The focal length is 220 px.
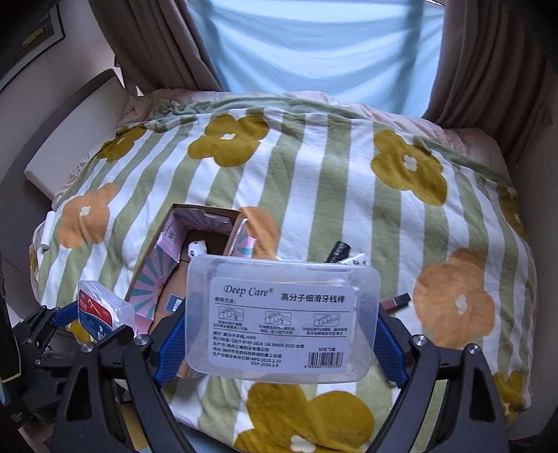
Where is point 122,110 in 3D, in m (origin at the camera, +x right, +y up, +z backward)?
(-0.813, 0.664, -0.729)

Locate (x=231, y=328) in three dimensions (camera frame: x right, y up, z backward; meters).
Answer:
(-0.019, -0.036, -0.079)

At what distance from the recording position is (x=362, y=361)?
76 millimetres

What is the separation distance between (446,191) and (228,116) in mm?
758

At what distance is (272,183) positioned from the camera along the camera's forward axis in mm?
539

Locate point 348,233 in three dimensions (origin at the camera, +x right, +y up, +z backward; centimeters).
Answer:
(15.9, 1.2, -47.0)

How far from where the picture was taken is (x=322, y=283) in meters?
0.08

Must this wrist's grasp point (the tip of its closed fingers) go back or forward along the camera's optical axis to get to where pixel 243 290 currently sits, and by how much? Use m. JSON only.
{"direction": "back", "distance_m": 0.047}

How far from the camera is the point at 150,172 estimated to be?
1.900 feet

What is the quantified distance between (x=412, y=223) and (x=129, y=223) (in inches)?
29.35

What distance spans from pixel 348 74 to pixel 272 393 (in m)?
1.18

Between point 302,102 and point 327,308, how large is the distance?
74.8cm

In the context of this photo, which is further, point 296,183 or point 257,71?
point 257,71

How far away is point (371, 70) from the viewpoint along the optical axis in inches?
26.85

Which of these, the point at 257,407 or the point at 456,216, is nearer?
the point at 257,407

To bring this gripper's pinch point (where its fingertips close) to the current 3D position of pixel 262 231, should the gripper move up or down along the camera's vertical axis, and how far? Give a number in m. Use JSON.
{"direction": "up", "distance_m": 0.053}

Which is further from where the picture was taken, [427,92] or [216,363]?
[427,92]

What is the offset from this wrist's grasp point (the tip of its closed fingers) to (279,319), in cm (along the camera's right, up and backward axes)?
(-0.1, 0.5, 5.0)

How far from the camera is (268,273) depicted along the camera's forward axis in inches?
3.33

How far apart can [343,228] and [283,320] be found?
427 millimetres

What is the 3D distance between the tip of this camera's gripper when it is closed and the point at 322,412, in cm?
30.3

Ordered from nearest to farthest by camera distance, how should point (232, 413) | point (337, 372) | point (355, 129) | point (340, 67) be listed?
point (337, 372) → point (232, 413) → point (355, 129) → point (340, 67)

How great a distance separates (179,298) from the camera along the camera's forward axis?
0.39m

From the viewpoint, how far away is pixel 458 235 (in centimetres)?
39.3

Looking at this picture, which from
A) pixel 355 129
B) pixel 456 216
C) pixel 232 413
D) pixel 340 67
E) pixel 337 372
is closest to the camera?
pixel 337 372

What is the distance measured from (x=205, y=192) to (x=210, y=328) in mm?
511

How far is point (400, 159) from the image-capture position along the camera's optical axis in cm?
51.2
